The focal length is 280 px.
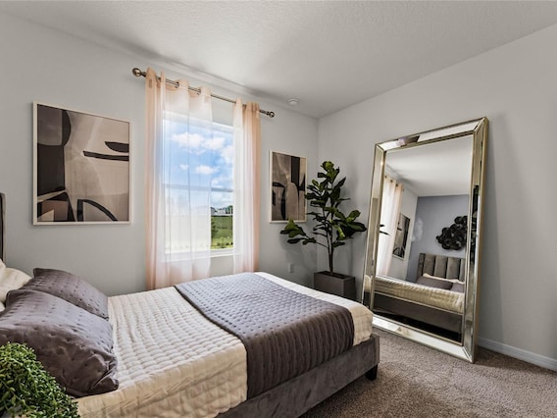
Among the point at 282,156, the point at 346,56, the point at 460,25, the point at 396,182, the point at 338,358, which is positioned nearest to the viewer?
the point at 338,358

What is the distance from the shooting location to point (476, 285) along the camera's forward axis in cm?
230

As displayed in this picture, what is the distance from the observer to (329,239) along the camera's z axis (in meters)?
3.78

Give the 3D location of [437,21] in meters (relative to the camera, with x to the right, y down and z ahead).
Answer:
(1.20, -1.41, 2.05)

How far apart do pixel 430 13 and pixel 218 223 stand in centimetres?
268

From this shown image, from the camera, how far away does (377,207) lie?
3.22 m

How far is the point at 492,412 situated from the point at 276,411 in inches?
52.0

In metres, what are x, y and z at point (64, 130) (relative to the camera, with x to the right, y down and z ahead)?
(-1.71, -0.63, 2.25)

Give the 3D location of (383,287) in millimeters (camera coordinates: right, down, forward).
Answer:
(1151, 862, 3001)

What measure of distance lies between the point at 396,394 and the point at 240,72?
10.0ft

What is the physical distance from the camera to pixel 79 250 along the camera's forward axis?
232 centimetres

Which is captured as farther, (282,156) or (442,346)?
(282,156)

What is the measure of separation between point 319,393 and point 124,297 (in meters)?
1.60

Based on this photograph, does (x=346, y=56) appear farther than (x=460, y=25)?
Yes

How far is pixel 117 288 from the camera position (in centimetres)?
248

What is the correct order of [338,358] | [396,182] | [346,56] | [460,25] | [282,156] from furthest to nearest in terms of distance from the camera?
[282,156], [396,182], [346,56], [460,25], [338,358]

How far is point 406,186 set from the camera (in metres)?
2.96

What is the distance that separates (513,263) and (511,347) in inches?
27.7

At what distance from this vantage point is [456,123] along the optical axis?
262 cm

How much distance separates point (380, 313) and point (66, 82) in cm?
361

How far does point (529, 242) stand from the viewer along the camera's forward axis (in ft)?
7.21

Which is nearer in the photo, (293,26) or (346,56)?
(293,26)

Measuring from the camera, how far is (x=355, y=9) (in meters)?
1.96
